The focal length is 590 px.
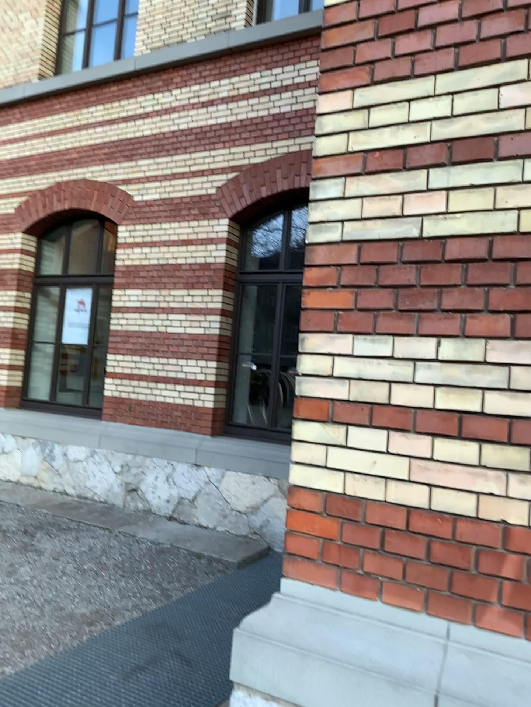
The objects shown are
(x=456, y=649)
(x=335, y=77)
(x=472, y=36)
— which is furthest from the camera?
(x=335, y=77)

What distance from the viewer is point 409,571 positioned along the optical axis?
1647mm

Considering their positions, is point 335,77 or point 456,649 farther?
point 335,77

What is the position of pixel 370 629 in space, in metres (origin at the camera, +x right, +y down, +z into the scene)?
(0.30, 0.80, 1.66)

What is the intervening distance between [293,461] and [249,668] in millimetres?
613

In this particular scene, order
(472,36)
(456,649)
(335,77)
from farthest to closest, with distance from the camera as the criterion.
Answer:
(335,77)
(472,36)
(456,649)

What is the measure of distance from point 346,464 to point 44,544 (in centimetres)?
409

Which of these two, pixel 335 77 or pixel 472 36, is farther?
pixel 335 77

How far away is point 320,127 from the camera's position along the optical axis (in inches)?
75.4

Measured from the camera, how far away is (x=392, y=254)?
69.2 inches

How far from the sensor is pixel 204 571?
4.65 meters

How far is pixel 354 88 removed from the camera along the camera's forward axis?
6.08ft

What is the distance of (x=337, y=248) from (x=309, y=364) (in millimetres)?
375

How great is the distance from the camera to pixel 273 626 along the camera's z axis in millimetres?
1751

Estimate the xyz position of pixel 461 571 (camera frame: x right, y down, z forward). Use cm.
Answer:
(53, 61, 158)

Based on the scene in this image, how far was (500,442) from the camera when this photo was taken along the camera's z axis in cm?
156

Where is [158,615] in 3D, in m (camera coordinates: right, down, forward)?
(-0.71, 1.81, 3.91)

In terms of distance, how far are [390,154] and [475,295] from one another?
51cm

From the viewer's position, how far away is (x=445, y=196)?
1.69 m

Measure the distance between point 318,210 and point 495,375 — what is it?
0.75 m

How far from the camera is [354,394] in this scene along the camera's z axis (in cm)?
177

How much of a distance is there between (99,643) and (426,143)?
10.7 ft
